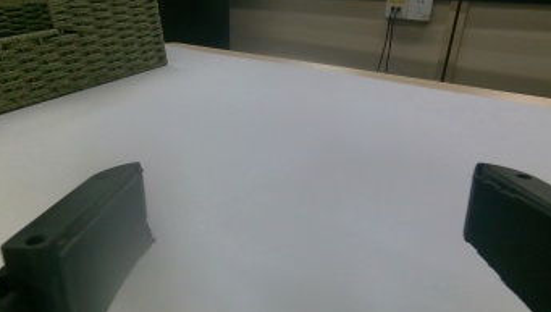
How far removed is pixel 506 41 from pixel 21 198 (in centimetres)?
149.9

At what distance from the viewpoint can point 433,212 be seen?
226 millimetres

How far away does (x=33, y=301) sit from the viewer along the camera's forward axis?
0.191 ft

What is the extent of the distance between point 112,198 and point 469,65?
1.545m

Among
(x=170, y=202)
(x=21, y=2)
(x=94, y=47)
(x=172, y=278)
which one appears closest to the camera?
(x=172, y=278)

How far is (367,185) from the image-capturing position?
0.830 feet

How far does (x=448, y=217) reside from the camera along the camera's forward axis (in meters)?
0.222

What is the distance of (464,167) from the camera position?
273mm

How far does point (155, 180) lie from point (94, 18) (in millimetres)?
283

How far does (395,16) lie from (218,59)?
1.078m

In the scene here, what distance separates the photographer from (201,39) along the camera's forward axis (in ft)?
4.642

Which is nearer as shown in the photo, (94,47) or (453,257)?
(453,257)

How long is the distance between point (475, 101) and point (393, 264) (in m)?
0.284

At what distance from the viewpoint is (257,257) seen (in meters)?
0.194

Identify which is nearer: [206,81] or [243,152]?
[243,152]

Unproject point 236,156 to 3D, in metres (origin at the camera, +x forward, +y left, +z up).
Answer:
(0.291, 0.032, 0.000)

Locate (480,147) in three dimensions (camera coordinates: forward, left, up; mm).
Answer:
(300, -176, 7)

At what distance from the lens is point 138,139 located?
1.036ft

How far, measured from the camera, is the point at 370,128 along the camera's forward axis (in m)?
0.333

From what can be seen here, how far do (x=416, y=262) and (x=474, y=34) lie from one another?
4.567 ft

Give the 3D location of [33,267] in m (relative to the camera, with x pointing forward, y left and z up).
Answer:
(0.057, 0.039, -0.018)

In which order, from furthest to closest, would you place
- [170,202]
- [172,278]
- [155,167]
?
[155,167] → [170,202] → [172,278]

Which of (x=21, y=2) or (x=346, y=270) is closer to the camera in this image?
(x=346, y=270)
